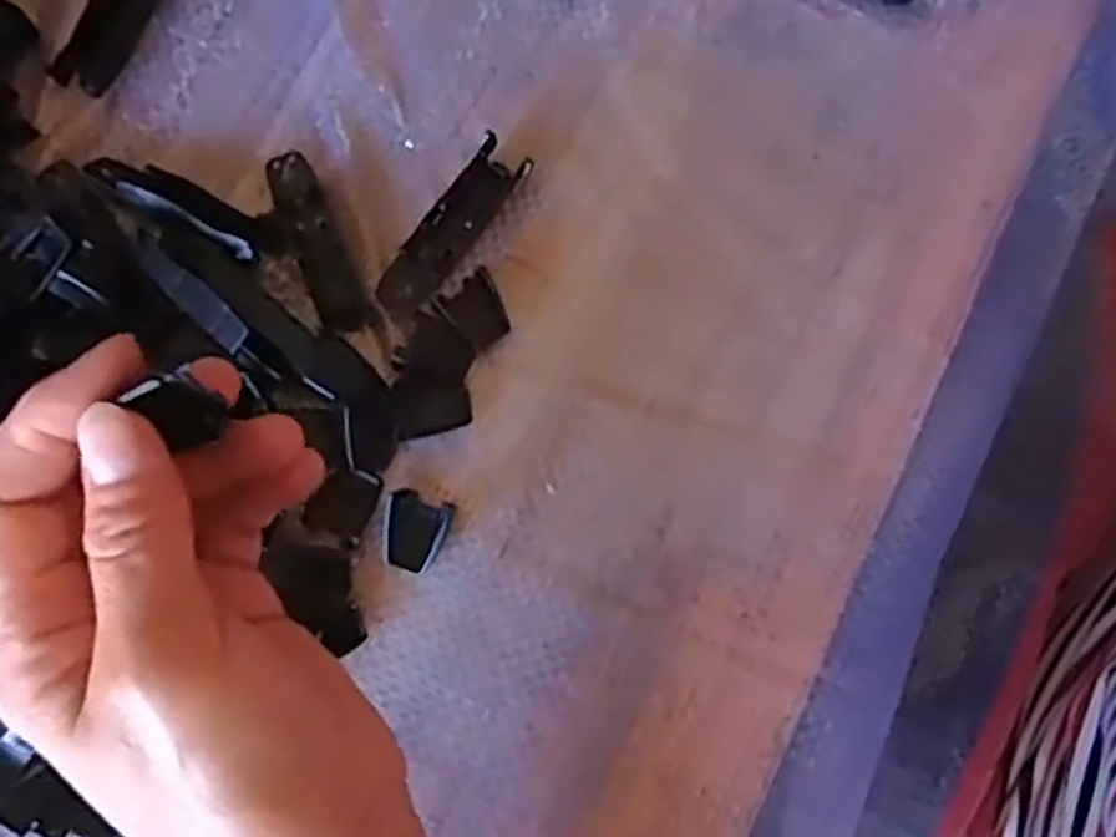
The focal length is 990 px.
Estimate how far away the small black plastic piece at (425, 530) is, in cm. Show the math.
Endpoints: (417, 491), (390, 564)
True span: about 2.3 cm
Apparent span = sqrt((417 - 390)^2 + (564 - 491)^2) = 78 px
Depth = focal length * true span / apparent span = 990 * 2.3 / 78 = 29.2 cm
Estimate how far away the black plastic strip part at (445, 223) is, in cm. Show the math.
Endpoints: (497, 141), (378, 301)
True span: about 6.4 cm
Apparent span = sqrt((497 - 378)^2 + (301 - 141)^2) = 199 px
Depth = focal length * true span / apparent span = 990 * 6.4 / 199 = 31.8 cm
